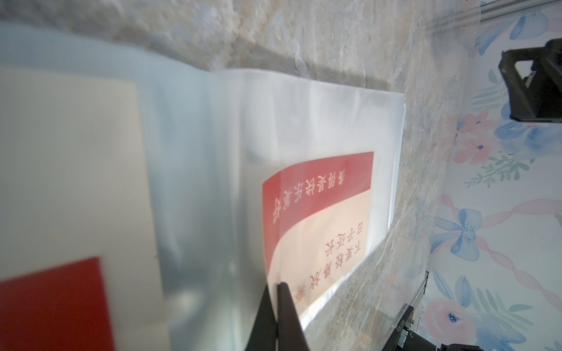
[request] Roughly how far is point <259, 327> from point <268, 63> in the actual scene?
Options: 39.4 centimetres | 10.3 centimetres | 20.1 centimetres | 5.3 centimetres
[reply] 10.3 centimetres
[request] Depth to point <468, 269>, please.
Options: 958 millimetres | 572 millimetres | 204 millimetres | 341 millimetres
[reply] 572 millimetres
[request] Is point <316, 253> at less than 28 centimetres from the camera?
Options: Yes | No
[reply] Yes
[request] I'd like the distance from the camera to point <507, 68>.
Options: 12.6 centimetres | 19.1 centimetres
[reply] 19.1 centimetres
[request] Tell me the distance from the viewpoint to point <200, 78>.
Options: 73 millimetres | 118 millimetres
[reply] 73 millimetres
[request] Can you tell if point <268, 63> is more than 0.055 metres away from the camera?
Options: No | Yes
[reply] Yes
